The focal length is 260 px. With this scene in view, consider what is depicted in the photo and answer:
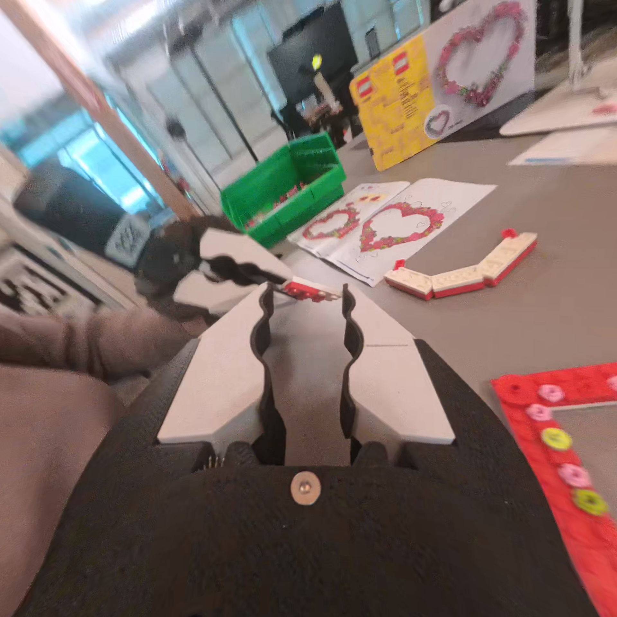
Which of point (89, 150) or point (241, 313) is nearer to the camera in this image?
point (241, 313)

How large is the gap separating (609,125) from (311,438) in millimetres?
390

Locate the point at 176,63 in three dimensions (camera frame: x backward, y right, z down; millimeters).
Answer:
(-4968, -2538, -4696)

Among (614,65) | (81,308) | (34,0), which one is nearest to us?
(614,65)

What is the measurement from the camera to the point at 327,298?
6.07 inches

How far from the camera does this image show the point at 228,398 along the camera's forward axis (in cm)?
7.2

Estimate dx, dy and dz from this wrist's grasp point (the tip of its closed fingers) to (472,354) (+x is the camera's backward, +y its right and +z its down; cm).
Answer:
(-0.6, 10.1, 4.2)

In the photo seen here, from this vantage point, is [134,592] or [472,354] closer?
[134,592]

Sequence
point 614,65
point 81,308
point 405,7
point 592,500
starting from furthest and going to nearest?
point 405,7 → point 81,308 → point 614,65 → point 592,500

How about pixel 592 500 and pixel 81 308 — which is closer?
pixel 592 500

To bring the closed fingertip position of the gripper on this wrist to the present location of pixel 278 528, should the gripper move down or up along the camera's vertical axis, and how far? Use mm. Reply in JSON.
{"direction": "down", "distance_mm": 52}

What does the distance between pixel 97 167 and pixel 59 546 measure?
18.330 feet

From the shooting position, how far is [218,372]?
80mm

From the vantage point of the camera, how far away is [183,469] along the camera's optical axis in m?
0.06

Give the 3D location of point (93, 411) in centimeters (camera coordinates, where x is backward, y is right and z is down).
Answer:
(-24.2, -20.1, 9.6)

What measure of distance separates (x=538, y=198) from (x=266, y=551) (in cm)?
30.7

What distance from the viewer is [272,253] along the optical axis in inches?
18.00

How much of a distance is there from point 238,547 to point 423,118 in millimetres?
534

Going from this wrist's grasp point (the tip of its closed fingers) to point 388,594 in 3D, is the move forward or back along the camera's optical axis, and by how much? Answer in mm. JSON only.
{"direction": "back", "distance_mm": 115}

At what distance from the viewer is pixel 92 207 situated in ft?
0.59

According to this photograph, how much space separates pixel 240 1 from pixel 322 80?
3447 millimetres

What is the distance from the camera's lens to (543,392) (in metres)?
0.12

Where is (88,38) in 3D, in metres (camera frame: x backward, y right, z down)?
(-3.392, -2.882, -3.539)

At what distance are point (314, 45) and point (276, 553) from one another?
6.74m

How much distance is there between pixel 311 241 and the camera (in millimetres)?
399

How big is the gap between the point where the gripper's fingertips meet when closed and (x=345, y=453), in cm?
10.4

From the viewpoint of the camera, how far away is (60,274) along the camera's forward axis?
906 mm
